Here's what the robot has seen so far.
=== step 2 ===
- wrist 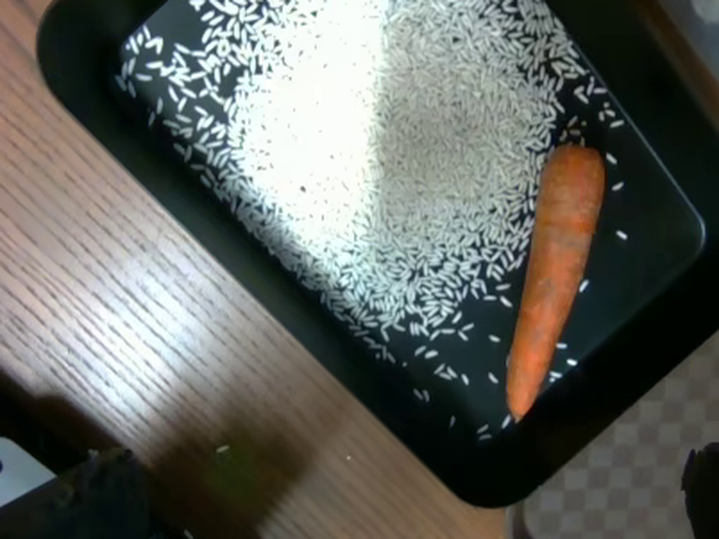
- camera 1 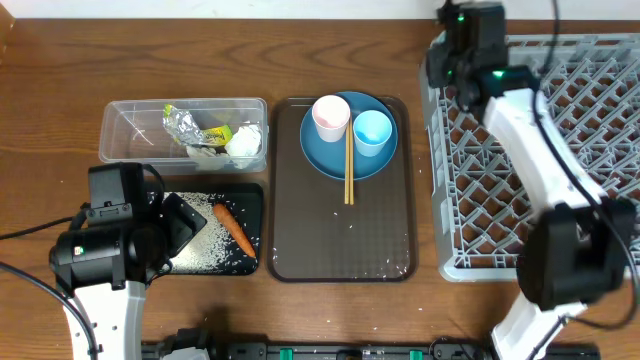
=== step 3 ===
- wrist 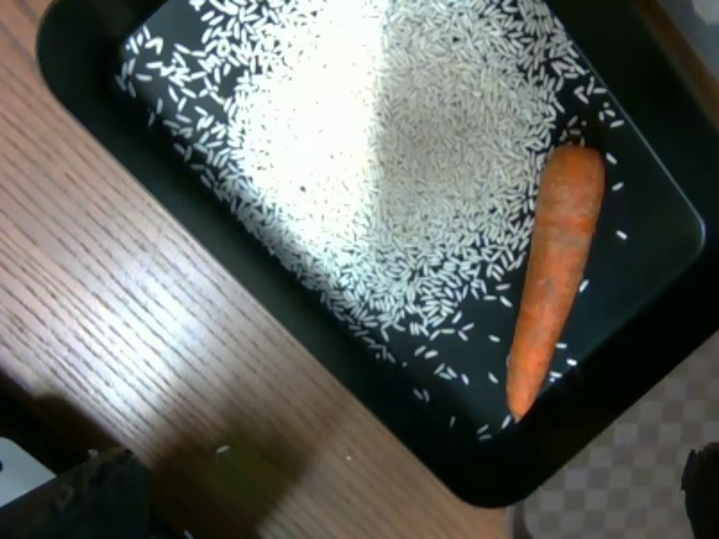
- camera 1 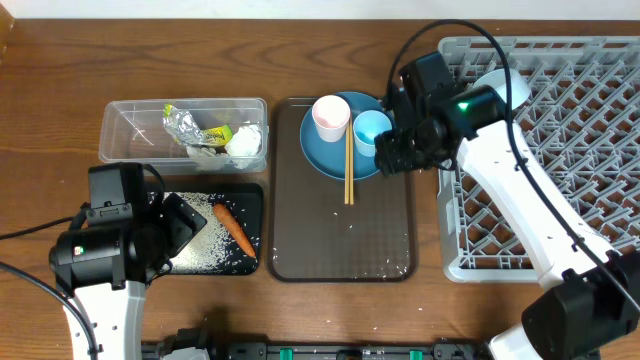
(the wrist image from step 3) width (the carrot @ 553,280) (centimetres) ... 2.5
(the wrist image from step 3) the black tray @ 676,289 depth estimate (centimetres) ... 29.1
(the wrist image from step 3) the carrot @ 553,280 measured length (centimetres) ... 12.3
